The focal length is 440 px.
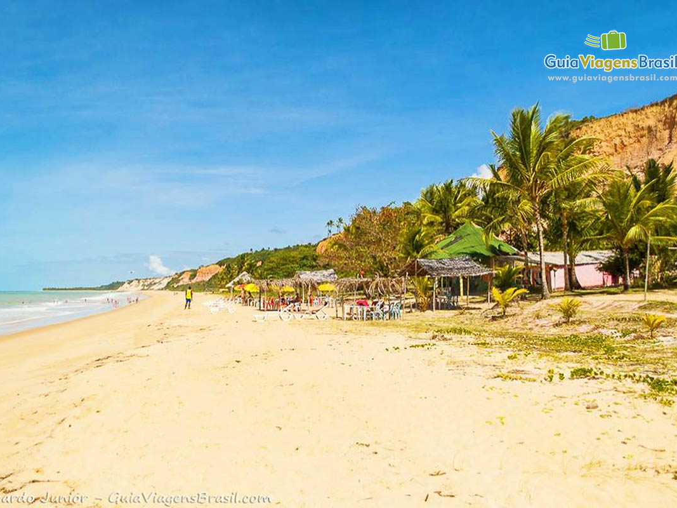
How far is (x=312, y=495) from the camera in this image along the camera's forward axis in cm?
358

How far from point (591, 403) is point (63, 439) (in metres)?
6.03

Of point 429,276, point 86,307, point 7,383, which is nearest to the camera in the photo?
point 7,383

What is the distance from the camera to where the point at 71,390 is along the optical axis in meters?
7.16

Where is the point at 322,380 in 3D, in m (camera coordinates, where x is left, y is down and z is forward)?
(0.25, 1.97, 6.90)

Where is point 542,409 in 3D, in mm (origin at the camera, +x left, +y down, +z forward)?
(-2336, 1774, 5040)

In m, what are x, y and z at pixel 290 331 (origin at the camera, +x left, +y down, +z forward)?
(1.51, 2.42, 13.80)

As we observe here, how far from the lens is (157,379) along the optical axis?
7.50 metres

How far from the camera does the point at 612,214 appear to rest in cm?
1929

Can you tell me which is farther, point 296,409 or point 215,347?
point 215,347

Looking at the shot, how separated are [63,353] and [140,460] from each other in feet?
32.1

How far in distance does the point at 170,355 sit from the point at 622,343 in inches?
377

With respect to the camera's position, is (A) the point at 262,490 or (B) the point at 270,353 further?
(B) the point at 270,353

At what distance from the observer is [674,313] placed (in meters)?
11.2

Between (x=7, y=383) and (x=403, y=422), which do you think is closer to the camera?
(x=403, y=422)

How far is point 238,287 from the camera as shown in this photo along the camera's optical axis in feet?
107

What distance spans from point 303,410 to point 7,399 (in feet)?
16.6

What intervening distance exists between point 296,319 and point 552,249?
959 inches

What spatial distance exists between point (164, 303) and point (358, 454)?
46916 mm

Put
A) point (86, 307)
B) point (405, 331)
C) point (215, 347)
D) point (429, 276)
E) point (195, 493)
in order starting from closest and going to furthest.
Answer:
point (195, 493)
point (215, 347)
point (405, 331)
point (429, 276)
point (86, 307)

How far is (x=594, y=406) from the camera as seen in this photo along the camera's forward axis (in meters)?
4.97

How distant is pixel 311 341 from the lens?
11.2 metres

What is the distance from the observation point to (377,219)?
1214 inches
